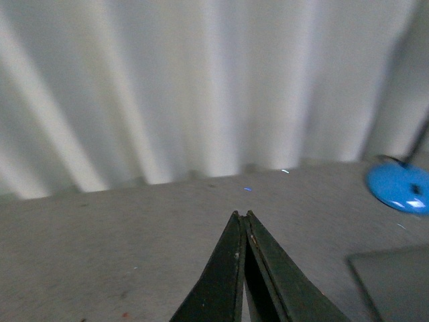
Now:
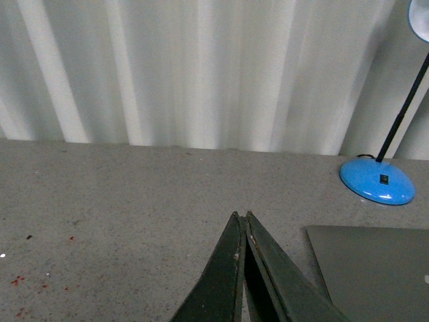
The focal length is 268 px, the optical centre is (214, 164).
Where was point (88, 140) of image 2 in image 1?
[104, 187]
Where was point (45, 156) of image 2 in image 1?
[68, 215]
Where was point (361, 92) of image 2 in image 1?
[380, 97]
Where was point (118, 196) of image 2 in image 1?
[156, 253]
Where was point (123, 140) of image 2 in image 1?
[140, 181]
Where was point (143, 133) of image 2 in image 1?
[159, 170]
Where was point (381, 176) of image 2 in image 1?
[412, 185]
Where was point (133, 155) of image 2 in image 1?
[156, 198]
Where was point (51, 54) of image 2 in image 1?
[54, 117]
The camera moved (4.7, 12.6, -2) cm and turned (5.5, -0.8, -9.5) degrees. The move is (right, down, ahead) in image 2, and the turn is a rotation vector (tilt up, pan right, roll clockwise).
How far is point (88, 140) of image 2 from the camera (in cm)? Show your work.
Match in image 1: (104, 187)
Lens distortion: small
Without the rotation = (104, 187) rotated by (-5.5, 0.8, 9.5) degrees = (103, 195)
Parallax in y = 195 - 140 = 55 px
Pixels from centre = 195 - 164 = 31 px
Depth = (focal length * move down - pixels from centre * move ahead) / parallax = (268 * 12.6 - 31 * (-2)) / 55 = (3376.8 - (-62)) / 55 = 3438.8 / 55 = 62.5 cm
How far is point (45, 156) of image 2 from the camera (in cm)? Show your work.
Match in image 1: (68, 215)
Lens distortion: small
Without the rotation = (68, 215) rotated by (-5.5, 0.8, 9.5) degrees = (62, 217)
Parallax in y = 217 - 156 = 61 px
Pixels from centre = 217 - 164 = 53 px
Depth = (focal length * move down - pixels from centre * move ahead) / parallax = (268 * 12.6 - 53 * (-2)) / 61 = (3376.8 - (-106)) / 61 = 3482.8 / 61 = 57.1 cm
